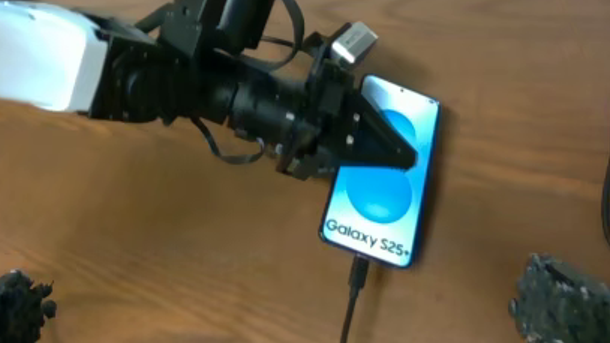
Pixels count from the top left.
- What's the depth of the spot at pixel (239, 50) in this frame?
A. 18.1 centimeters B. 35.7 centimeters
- B
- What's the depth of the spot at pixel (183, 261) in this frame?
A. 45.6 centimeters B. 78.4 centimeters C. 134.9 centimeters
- A
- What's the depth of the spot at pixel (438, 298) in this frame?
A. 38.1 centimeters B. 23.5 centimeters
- A
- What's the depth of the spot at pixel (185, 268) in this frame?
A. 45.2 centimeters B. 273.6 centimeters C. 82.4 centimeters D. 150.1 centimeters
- A
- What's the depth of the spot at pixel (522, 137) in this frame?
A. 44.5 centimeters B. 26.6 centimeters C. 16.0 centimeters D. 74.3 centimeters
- A
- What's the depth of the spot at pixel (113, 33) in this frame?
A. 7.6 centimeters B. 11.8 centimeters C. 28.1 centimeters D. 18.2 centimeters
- C
